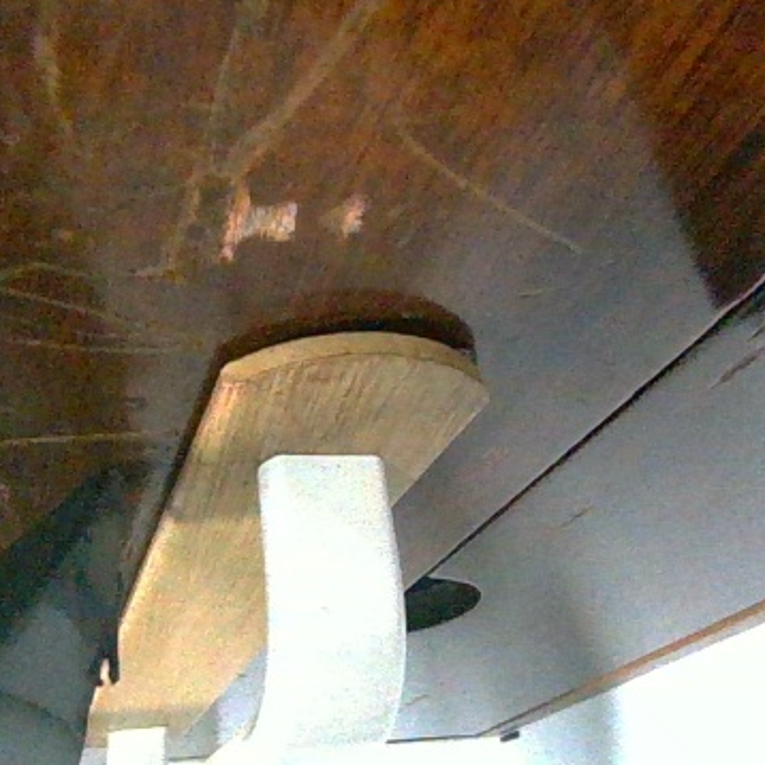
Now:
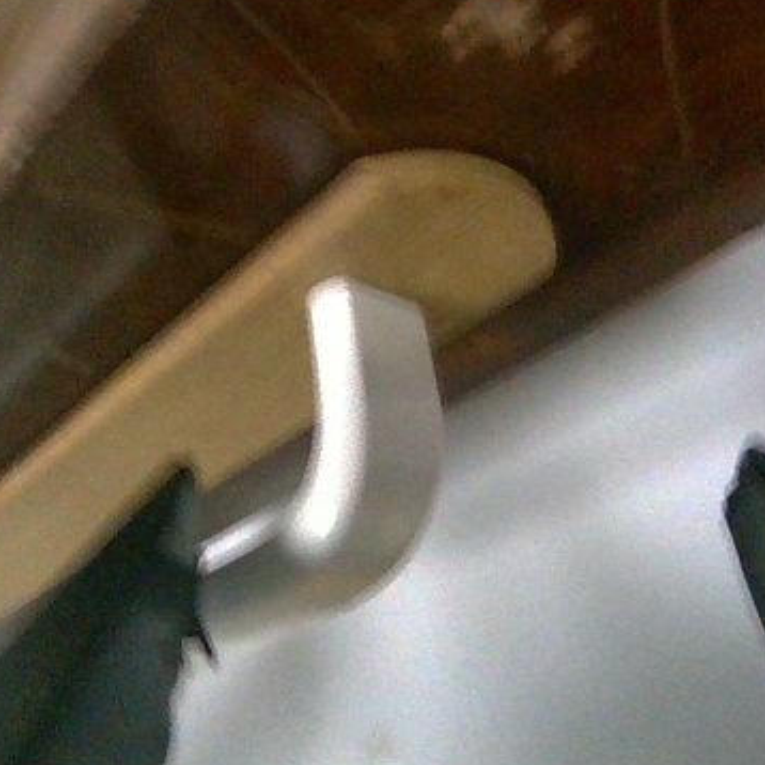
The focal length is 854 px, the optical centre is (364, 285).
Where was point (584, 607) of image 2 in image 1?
out of view
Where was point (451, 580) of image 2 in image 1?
out of view
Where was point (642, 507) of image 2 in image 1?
out of view
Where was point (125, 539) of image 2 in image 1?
on the gripper
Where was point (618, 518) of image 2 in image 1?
out of view
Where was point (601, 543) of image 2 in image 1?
out of view
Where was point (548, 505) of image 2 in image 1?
out of view
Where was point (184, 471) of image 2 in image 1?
on the gripper
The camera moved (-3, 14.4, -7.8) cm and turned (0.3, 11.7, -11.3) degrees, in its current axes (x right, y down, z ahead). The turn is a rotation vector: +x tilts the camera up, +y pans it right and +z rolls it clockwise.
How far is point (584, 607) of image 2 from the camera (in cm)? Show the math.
Match in image 1: out of view, so can't triangulate
Depth by eye ~ 26.1 cm
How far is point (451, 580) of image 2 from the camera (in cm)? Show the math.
Match in image 1: out of view, so can't triangulate
Depth by eye ~ 31.1 cm
